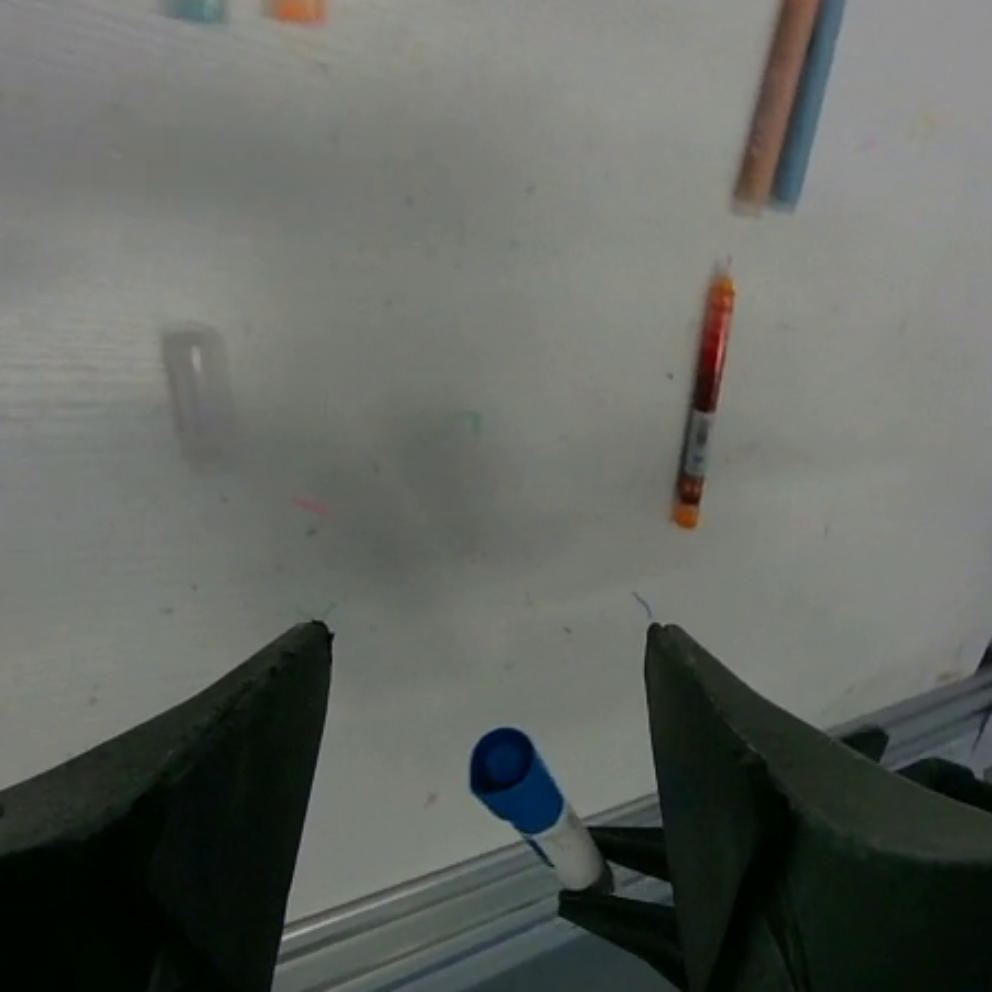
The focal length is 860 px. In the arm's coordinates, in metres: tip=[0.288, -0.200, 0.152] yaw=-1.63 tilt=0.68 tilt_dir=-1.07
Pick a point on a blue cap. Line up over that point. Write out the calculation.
Blue cap: at (511, 775)
Spot straight below the gripper: (239, 372)
Gap right in the image ≈ 0.010 m
Gap up in the image ≈ -0.055 m
Image right, in the arm's axes = (cos(yaw), sin(yaw)) = (cos(-1.63), sin(-1.63)) = (-0.059, -0.998)
Image up, in the arm's axes = (-sin(yaw), cos(yaw)) = (0.998, -0.059)
Move = gap right · image right + gap up · image up = 0.010 · (-0.059, -0.998) + (-0.055) · (0.998, -0.059) = (-0.055, -0.007) m
Target = tip + move = (0.288, -0.200) + (-0.055, -0.007) = (0.233, -0.207) m
Distance to move = √((-0.055)² + (-0.007)²) = 0.055 m
Lined up before the move (within 0.02 m)? 0.055 ≥ 0.02, so no
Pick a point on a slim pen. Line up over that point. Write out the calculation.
Slim pen: at (720, 289)
Spot straight below the gripper: (239, 372)
Gap right in the image ≈ 0.193 m
Gap up in the image ≈ -0.005 m, ignoring height (the point only appears above the landing spot because of the viewpoint)
Image right, in the arm's axes = (cos(yaw), sin(yaw)) = (cos(-1.63), sin(-1.63)) = (-0.059, -0.998)
Image up, in the arm's axes = (-sin(yaw), cos(yaw)) = (0.998, -0.059)
Move = gap right · image right + gap up · image up = 0.193 · (-0.059, -0.998) + (-0.005) · (0.998, -0.059) = (-0.016, -0.192) m
Target = tip + move = (0.288, -0.200) + (-0.016, -0.192) = (0.272, -0.392) m
Distance to move = √((-0.016)² + (-0.192)²) = 0.193 m
Lined up before the move (within 0.02 m)? 0.193 ≥ 0.02, so no
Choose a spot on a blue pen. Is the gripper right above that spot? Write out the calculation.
Blue pen: at (788, 181)
Spot straight below the gripper: (239, 372)
Gap right in the image ≈ 0.219 m
Gap up in the image ≈ 0.036 m
Image right, in the arm's axes = (cos(yaw), sin(yaw)) = (cos(-1.63), sin(-1.63)) = (-0.059, -0.998)
Image up, in the arm's axes = (-sin(yaw), cos(yaw)) = (0.998, -0.059)
Move = gap right · image right + gap up · image up = 0.219 · (-0.059, -0.998) + 0.036 · (0.998, -0.059) = (0.023, -0.221) m
Target = tip + move = (0.288, -0.200) + (0.023, -0.221) = (0.311, -0.421) m
Distance to move = √(0.023² + (-0.221)²) = 0.222 m
Lined up (within 0.02 m)? 0.222 ≥ 0.02, so no
